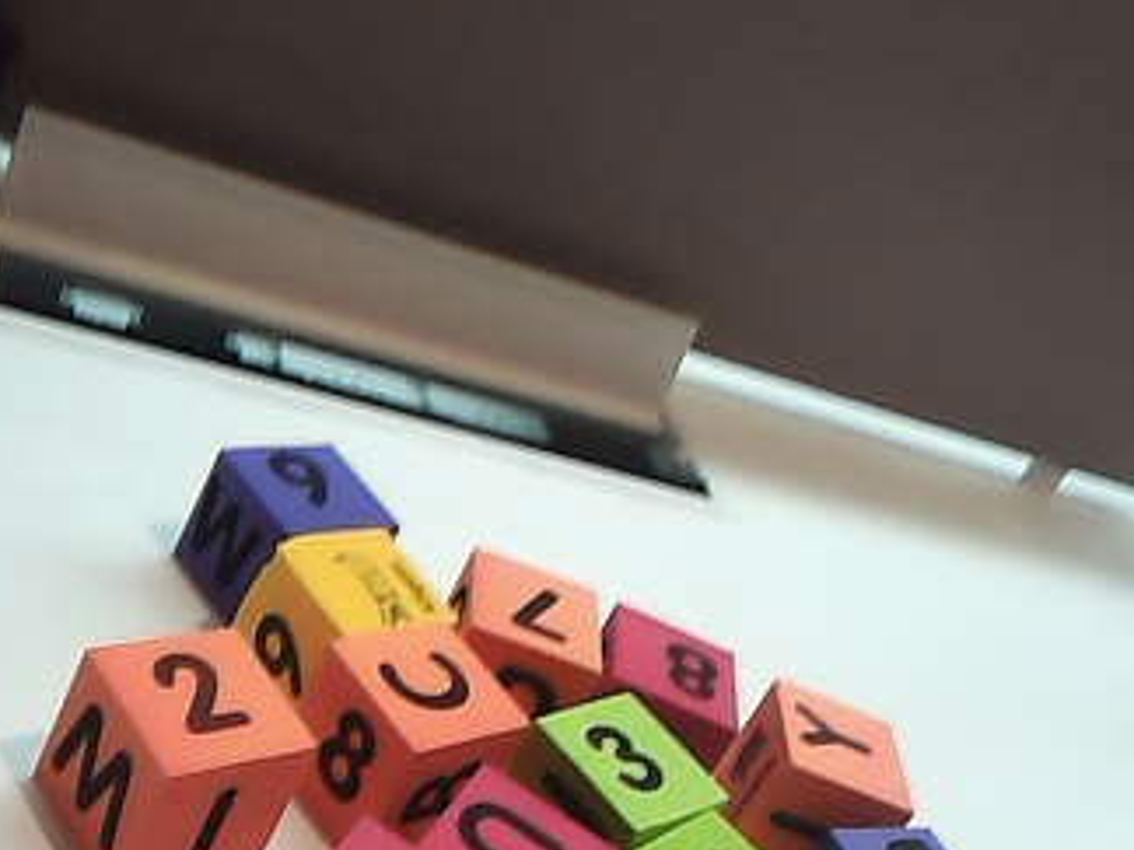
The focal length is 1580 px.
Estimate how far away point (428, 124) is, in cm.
80.9
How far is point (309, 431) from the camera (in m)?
0.702
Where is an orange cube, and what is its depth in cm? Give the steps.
Location: (173, 764)
Endpoints: (40, 792), (304, 721)
Size in pixels = √((304 - 40)² + (792 - 721)²) = 273 px
Actual size ≈ 7.8 cm
Depth = focal length × actual size / size in pixels = 1580 × 7.8 / 273 = 45.1 cm
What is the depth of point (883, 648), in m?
0.772
